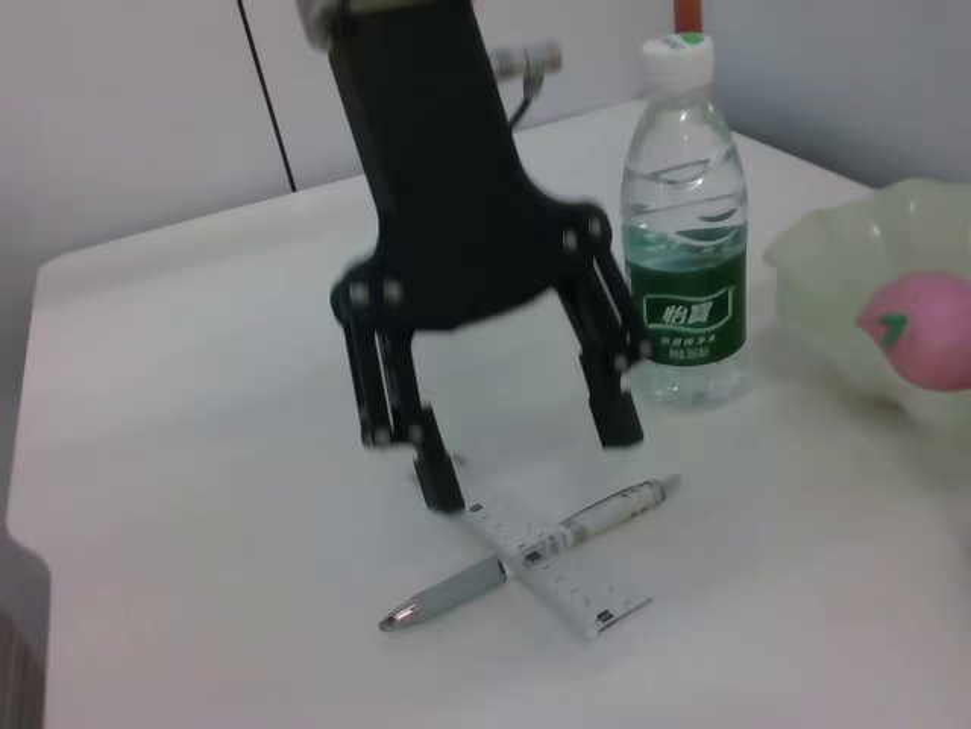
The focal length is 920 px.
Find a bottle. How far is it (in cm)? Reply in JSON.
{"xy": [686, 258], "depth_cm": 43.2}
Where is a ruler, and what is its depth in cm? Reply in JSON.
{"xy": [584, 594], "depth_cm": 36.8}
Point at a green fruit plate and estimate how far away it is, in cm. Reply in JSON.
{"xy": [827, 266], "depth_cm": 51.2}
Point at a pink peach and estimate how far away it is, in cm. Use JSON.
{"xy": [918, 325], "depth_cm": 42.4}
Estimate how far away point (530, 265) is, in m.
0.310
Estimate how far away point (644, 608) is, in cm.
36.8
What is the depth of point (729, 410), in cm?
47.3
